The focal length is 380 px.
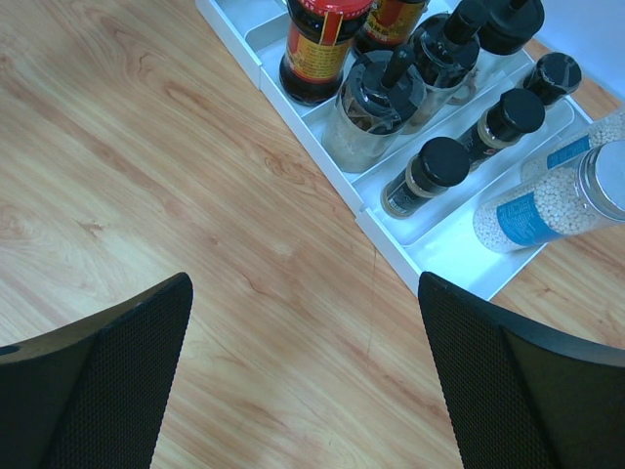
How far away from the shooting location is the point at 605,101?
18.31 inches

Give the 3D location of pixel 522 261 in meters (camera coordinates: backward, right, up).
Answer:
(-0.357, 0.204, -0.027)

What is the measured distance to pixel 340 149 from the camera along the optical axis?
35.3cm

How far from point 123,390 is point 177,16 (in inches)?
16.81

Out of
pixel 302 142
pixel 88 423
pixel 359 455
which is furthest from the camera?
pixel 302 142

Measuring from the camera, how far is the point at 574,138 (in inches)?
13.90

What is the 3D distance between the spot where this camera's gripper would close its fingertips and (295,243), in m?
0.222

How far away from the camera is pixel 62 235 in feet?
1.118

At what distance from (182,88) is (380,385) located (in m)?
0.355

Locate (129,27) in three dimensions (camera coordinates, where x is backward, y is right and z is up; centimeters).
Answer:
(-39.6, -18.9, 21.7)

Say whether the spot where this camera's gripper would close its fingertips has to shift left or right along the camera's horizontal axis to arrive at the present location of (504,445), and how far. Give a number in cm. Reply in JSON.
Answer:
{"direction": "right", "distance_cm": 4.7}

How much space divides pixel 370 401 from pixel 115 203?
0.301 m

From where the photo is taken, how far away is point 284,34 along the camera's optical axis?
41.1 centimetres

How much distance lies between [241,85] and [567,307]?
419 millimetres

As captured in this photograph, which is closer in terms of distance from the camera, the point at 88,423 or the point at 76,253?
the point at 88,423

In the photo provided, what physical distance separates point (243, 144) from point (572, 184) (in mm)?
289

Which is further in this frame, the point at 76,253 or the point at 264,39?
the point at 264,39

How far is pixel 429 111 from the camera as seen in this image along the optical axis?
0.367 metres

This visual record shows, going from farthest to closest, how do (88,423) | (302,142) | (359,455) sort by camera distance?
(302,142) > (359,455) > (88,423)

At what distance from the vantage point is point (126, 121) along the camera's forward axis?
1.224ft

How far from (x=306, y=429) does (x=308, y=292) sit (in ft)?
0.398

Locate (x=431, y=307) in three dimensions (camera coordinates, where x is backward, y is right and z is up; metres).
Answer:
(-0.137, 0.045, -0.027)

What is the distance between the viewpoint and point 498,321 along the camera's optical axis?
9.3 centimetres

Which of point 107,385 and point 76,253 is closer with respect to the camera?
point 107,385

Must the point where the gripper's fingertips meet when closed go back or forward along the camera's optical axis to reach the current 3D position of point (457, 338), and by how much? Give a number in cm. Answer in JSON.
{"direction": "back", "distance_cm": 3.7}

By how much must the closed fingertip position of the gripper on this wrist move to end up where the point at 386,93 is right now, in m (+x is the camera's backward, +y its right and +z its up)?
(-0.139, 0.061, 0.127)

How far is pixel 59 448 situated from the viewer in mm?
72
